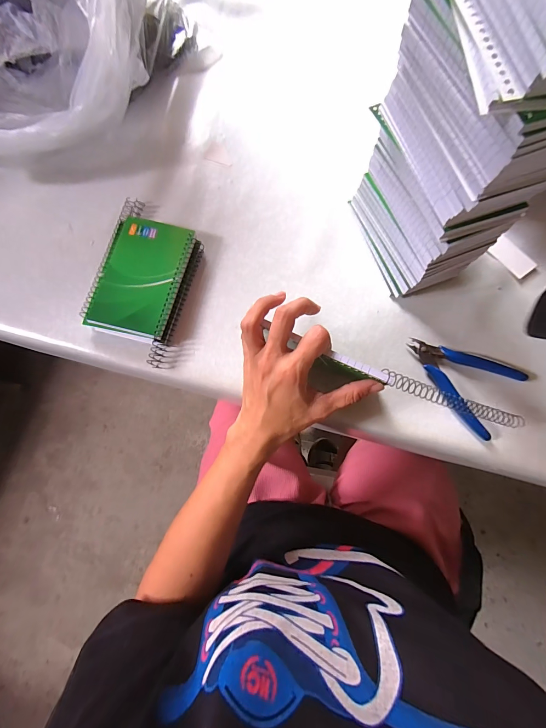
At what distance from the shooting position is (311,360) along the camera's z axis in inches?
10.36

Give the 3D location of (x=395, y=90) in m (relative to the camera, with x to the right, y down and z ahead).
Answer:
(0.100, -0.224, 0.263)

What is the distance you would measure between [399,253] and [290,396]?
0.668 feet

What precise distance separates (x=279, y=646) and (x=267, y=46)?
0.676 m

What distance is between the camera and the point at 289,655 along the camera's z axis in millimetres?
202

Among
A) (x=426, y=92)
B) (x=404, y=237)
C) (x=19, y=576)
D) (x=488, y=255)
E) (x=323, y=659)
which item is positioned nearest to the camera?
(x=323, y=659)

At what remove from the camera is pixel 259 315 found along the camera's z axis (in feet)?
0.887

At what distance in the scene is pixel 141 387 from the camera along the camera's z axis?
3.630 ft

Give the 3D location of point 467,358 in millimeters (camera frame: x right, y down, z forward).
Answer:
(214, -6, 353)

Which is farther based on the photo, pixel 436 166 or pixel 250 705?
pixel 436 166

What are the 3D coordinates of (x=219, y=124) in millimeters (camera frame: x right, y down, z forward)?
(-69, -308, 413)

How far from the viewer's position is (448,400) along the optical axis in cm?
33.7

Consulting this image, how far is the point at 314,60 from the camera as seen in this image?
1.443 feet

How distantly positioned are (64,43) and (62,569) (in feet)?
4.166

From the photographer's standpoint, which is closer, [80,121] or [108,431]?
[80,121]

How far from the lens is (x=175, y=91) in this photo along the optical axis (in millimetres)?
440

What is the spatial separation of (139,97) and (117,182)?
128mm

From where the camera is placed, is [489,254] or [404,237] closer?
[404,237]

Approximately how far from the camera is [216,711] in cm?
17.3

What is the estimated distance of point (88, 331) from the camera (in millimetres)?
359

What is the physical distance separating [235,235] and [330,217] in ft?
0.387

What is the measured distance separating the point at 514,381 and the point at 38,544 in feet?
4.383

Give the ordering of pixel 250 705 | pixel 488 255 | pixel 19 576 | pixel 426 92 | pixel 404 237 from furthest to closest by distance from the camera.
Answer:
pixel 19 576
pixel 488 255
pixel 404 237
pixel 426 92
pixel 250 705
